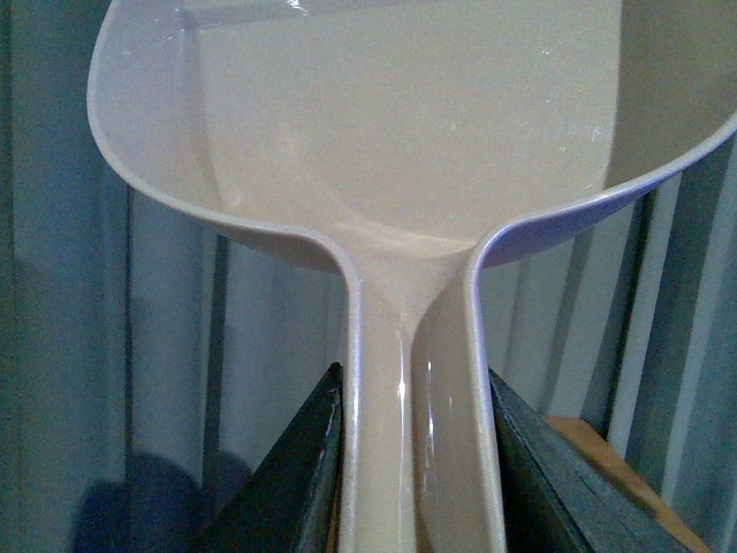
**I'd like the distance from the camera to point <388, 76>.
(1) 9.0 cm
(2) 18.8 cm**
(2) 18.8 cm

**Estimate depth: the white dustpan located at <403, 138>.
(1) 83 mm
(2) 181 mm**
(2) 181 mm

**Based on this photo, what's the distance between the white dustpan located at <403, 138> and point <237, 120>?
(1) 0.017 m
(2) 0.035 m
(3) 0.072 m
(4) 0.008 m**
(3) 0.072 m

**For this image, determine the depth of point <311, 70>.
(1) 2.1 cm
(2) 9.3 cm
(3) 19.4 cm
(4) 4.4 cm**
(3) 19.4 cm

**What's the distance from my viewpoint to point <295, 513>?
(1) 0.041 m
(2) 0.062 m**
(2) 0.062 m

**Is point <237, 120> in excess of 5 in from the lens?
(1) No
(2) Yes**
(2) Yes

